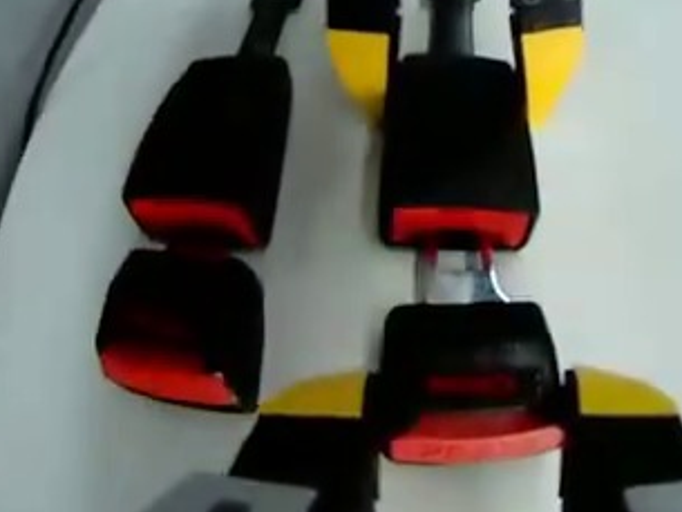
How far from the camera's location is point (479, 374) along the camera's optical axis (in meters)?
0.12

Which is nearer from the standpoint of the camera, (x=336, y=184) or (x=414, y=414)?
(x=414, y=414)

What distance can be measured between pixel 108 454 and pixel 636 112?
255 millimetres

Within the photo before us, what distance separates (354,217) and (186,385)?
0.269 feet

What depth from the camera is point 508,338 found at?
0.12 metres

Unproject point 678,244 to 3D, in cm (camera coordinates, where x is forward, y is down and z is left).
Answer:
(14.8, 0.1, -12.7)

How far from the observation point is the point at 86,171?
191 millimetres

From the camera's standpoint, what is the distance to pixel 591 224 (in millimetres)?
156

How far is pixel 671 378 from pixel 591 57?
0.15m

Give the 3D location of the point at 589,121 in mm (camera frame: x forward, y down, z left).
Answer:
(172, -54, -103)

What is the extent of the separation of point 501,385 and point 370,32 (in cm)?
11.3

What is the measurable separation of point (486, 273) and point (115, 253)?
5.50 inches

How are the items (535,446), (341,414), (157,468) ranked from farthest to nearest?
(157,468) → (535,446) → (341,414)

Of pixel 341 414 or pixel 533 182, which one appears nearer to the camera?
pixel 341 414

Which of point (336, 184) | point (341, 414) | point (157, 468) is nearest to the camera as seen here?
point (341, 414)

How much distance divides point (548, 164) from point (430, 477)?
123mm

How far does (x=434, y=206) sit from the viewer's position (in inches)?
5.39

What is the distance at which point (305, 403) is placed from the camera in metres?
0.10

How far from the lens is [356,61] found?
149 millimetres

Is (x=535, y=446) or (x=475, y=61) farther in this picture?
(x=475, y=61)

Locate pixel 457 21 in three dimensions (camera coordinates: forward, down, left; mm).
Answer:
(183, -102, -48)

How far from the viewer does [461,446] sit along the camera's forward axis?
119mm

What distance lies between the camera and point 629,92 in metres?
0.17
